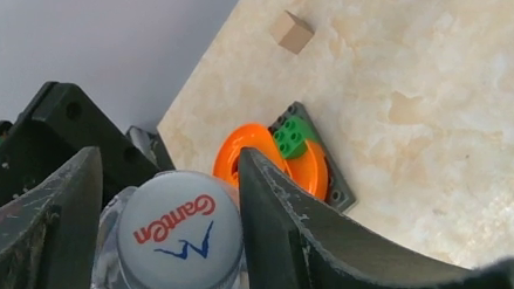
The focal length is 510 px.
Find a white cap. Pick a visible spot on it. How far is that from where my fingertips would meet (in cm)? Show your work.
Where the fingertips would meet: at (170, 157), depth ~ 14.9 cm
White cap: at (178, 219), depth ~ 13.0 cm
Forward = object depth - fingertip depth = 13.0 - 14.9 = -1.9 cm
Right of the fingertips ~ 0.3 cm
Down from the fingertips ~ 1.3 cm
Straight-line distance = sqrt(forward**2 + right**2 + down**2) = sqrt((-1.9)**2 + 0.3**2 + 1.3**2) = 2.3 cm
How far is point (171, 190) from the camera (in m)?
0.13
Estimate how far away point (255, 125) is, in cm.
52.4
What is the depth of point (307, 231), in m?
0.09
